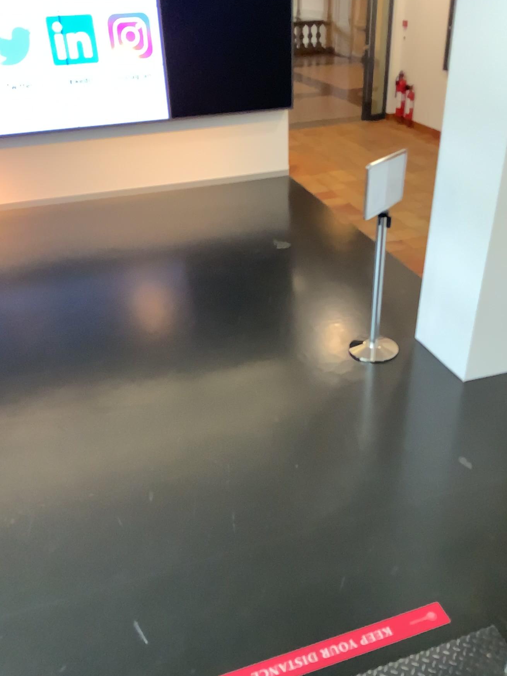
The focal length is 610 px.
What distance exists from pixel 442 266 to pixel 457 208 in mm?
423

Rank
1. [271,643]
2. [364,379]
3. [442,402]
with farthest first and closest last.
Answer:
[364,379] → [442,402] → [271,643]

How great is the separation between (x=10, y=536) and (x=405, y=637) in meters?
1.91

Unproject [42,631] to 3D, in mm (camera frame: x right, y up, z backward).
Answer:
(-887, -1236, -2571)

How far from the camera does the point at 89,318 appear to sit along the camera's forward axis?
16.3ft

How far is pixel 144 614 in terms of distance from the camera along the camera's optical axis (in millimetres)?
2623

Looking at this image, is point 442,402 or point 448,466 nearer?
point 448,466

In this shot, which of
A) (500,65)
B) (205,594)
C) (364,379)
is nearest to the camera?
(205,594)

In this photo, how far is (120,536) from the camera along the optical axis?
3000 mm

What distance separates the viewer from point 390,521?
3.02 m

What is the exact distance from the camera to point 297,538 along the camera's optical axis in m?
2.95

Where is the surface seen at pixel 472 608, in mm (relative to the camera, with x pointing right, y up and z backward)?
(932, -1155, -2593)

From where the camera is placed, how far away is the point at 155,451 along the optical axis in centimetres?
353

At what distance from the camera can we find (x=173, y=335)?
4.67 metres

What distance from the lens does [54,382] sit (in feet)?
13.7

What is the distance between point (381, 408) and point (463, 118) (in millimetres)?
1772

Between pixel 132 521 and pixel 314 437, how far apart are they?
1152 mm

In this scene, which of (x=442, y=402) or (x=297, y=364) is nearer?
(x=442, y=402)

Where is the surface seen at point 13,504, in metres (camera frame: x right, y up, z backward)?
(-1.26, -0.87, -3.20)

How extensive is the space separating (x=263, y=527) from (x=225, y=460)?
1.76ft

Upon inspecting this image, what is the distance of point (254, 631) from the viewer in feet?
8.30

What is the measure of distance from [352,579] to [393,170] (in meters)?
2.57

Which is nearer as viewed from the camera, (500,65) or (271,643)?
(271,643)
